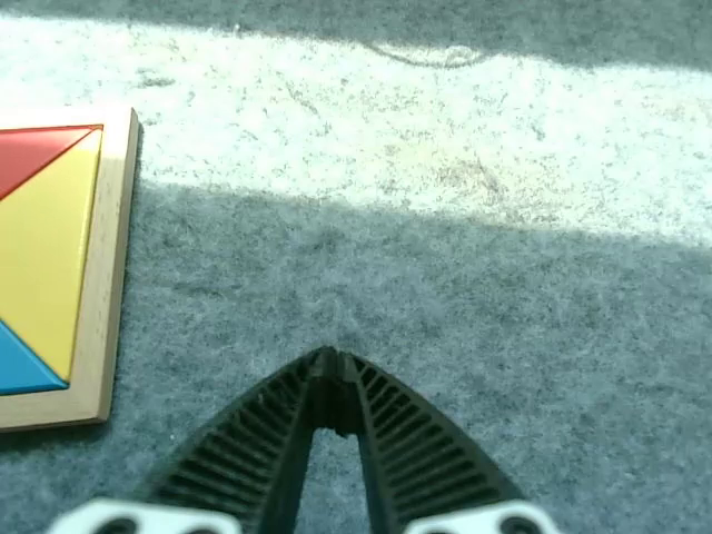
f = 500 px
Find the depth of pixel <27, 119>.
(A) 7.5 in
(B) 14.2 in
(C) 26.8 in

A

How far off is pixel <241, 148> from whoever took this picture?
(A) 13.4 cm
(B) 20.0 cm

B

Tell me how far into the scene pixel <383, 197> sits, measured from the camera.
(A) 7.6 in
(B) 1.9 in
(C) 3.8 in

A

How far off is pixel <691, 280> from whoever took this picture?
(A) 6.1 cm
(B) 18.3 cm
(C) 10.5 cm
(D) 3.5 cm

B

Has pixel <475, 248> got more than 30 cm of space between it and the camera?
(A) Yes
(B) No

B

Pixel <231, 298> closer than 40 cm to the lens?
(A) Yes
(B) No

A

